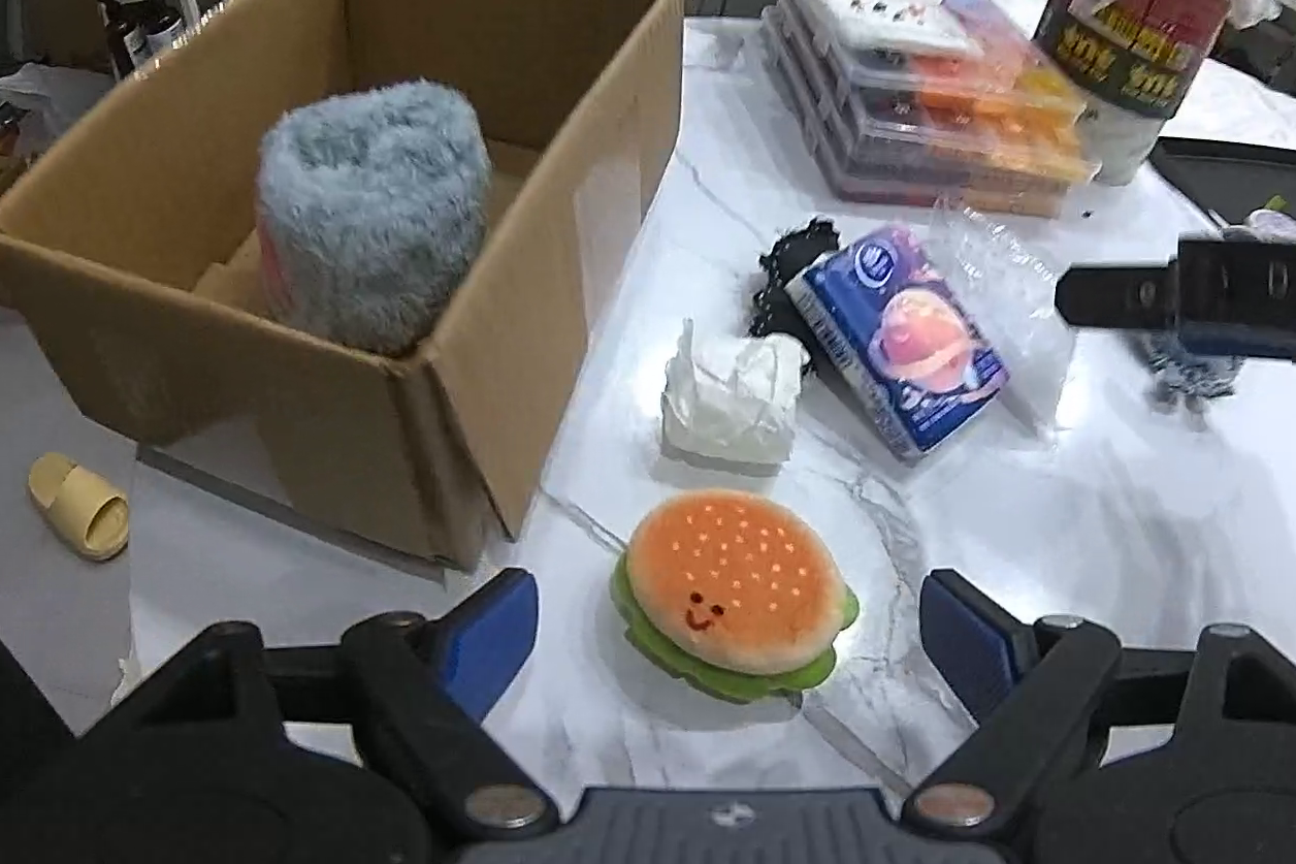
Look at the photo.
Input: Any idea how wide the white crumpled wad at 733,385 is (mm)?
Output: 42 mm, roughly.
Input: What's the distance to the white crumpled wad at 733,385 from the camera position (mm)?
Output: I'd say 232 mm.
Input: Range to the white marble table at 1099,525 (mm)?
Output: 258 mm from the camera.
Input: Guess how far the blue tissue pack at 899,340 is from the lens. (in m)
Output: Close to 0.253 m.
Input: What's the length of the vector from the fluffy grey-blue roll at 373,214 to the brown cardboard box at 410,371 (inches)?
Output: roughly 3.6 in
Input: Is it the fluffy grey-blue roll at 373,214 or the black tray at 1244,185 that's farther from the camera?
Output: The black tray is further away.
